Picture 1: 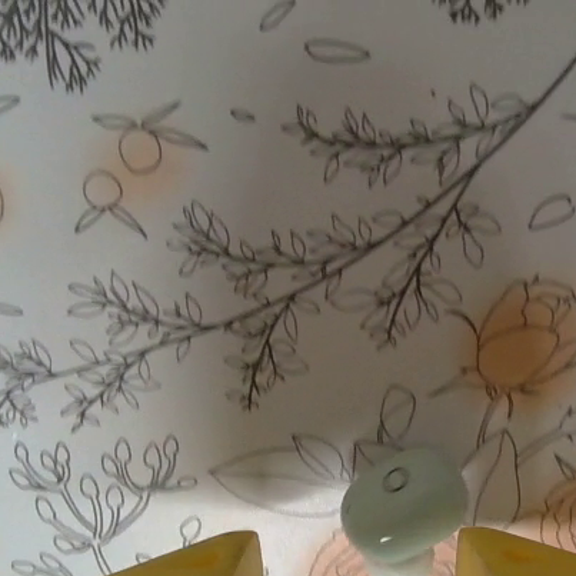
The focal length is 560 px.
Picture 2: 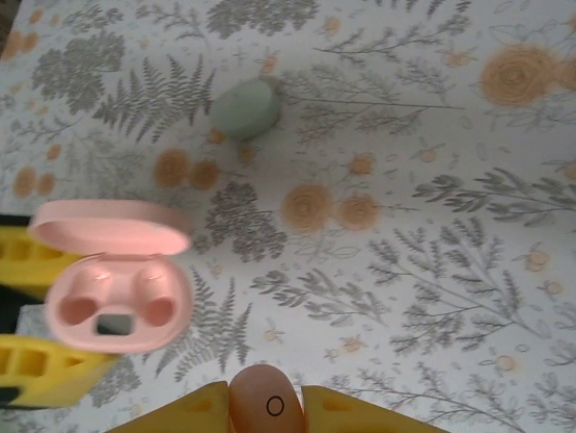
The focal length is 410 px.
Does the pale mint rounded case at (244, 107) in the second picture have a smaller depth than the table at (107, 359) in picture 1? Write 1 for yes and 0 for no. 0
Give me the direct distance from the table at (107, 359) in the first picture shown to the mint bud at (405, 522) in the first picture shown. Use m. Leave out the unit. 0.058
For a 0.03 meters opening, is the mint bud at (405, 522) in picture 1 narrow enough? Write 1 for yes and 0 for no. 1
